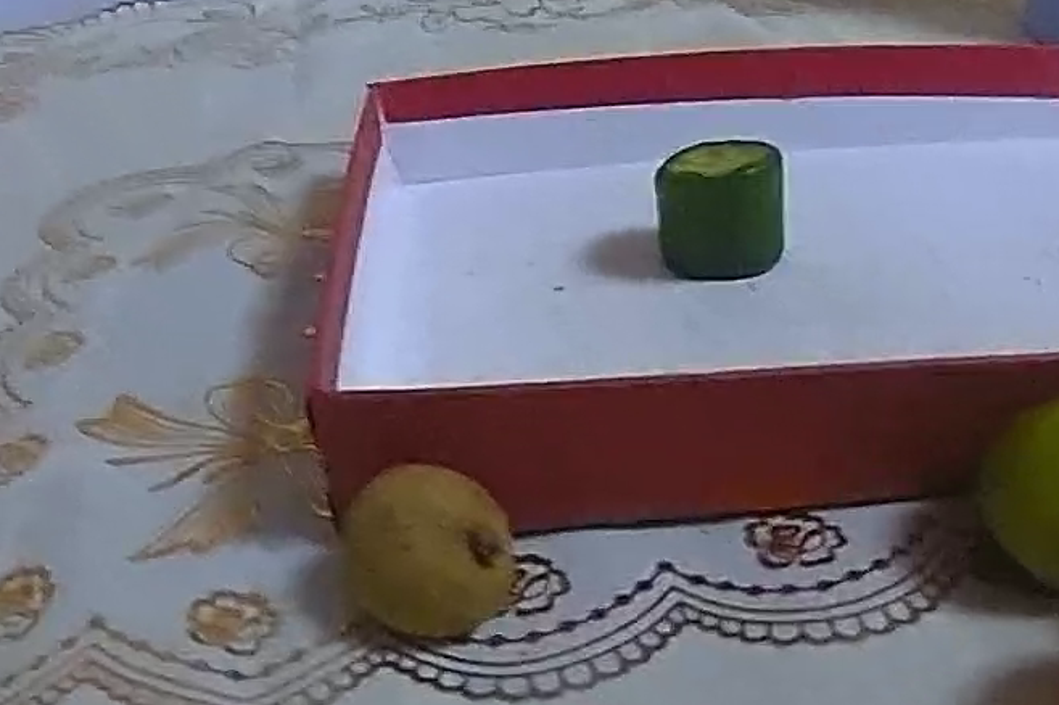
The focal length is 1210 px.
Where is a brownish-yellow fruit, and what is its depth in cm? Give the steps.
Position in the image: (428, 541)
Endpoints: (428, 465), (428, 638)
Apparent size = 638 - 465 = 173 px
True size ~ 2.9 cm
Distance from the camera = focal length * true size / apparent size = 1210 * 2.9 / 173 = 20.3 cm
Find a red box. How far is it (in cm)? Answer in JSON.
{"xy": [1009, 221], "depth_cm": 32.8}
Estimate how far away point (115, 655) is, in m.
0.20
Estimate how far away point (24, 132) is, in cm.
46.5
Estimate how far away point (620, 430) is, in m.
0.21
